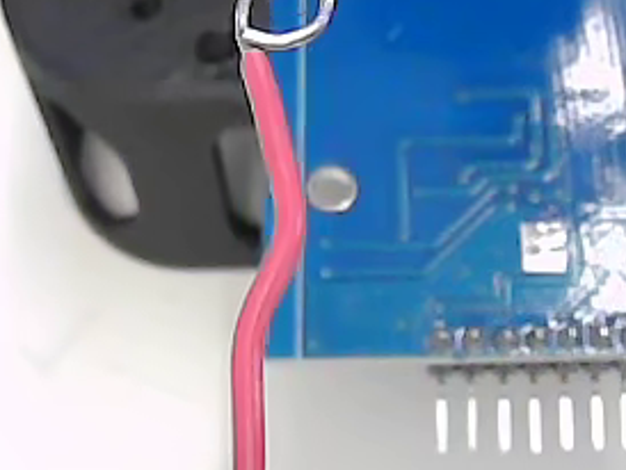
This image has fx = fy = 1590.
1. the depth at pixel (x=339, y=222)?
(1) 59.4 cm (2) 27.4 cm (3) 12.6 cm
2
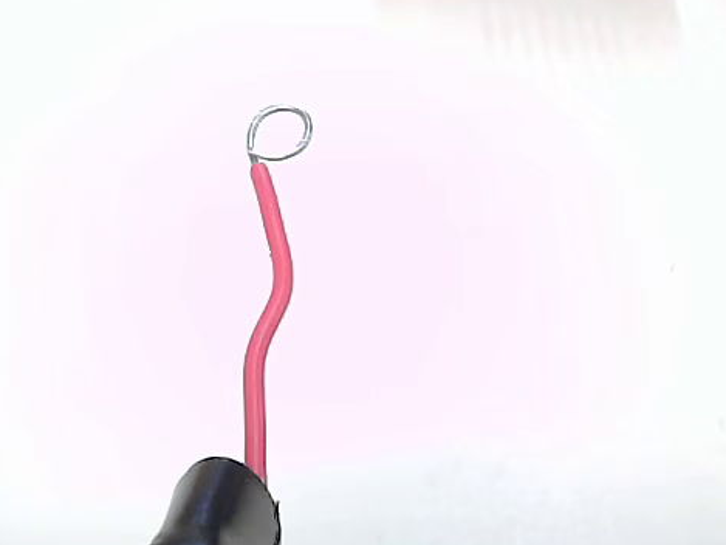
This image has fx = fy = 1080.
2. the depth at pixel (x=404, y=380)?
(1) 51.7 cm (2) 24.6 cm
2
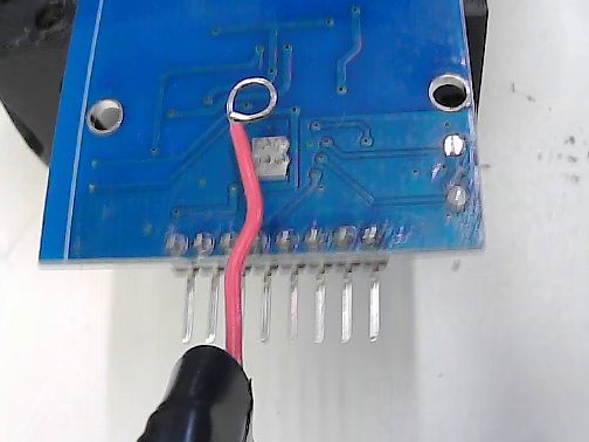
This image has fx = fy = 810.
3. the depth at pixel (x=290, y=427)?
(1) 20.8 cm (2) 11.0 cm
1
